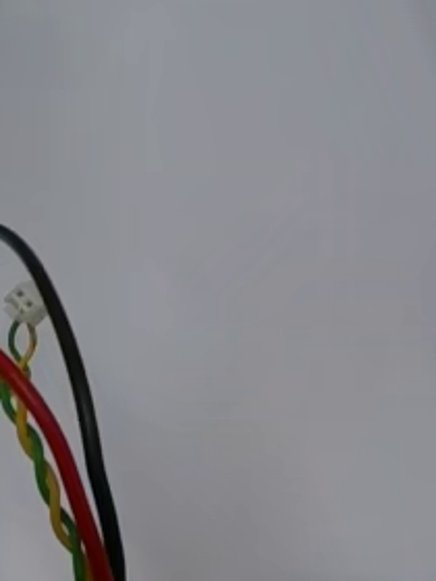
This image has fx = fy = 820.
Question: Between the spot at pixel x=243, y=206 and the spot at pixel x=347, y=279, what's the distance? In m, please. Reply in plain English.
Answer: Measured in 3D, the distance from the spot at pixel x=243, y=206 to the spot at pixel x=347, y=279 is 0.028 m.

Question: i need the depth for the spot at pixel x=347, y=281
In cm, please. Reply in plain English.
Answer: The spot at pixel x=347, y=281 lies at roughly 18.7 cm from the camera.

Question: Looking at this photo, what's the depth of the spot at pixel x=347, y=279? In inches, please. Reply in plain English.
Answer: The spot at pixel x=347, y=279 sits 7.4 in from the camera.

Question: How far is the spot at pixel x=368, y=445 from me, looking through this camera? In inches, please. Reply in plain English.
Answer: Seen from the camera, the spot at pixel x=368, y=445 lies at a depth of 7.7 in.

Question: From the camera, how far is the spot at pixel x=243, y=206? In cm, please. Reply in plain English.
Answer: The z-distance from the camera to the spot at pixel x=243, y=206 is 18.3 cm.

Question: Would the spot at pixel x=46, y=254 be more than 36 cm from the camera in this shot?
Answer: No

